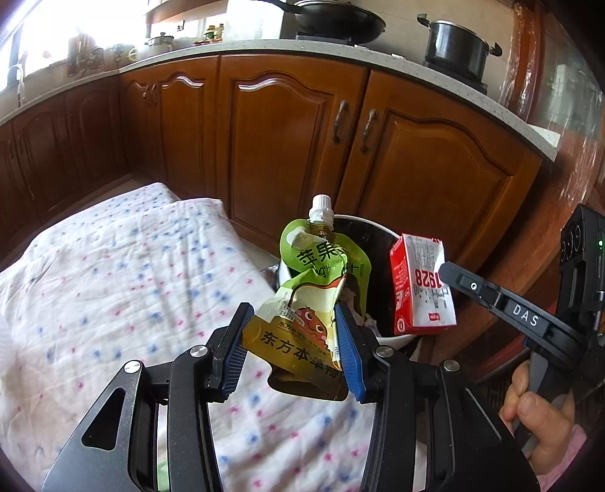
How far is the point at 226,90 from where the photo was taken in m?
0.576

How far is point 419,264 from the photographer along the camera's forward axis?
0.612ft

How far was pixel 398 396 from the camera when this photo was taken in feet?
0.163

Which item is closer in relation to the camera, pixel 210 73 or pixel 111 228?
pixel 111 228

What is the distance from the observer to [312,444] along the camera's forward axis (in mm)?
139

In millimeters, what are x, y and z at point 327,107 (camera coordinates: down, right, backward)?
(-336, 85, -478)

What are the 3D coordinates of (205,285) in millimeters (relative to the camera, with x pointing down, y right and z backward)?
(41, -94, -242)

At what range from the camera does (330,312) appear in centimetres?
10.9

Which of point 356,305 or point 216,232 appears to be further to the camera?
point 216,232

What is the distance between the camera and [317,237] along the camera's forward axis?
0.146 m

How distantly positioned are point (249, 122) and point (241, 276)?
0.542 m

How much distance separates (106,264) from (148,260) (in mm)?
65

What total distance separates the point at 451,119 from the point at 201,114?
0.757 m

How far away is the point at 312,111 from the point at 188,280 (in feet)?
1.587

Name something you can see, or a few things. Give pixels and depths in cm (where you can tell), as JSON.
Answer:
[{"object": "crumpled green juice pouch", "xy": [313, 303], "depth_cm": 11.1}, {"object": "counter", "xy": [378, 60], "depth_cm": 33.4}, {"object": "dotted white cloth", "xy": [114, 295], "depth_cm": 20.7}, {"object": "pot", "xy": [457, 47]}]

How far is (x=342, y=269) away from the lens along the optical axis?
13.1 centimetres

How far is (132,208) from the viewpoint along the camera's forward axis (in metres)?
0.410

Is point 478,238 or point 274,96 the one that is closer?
point 478,238
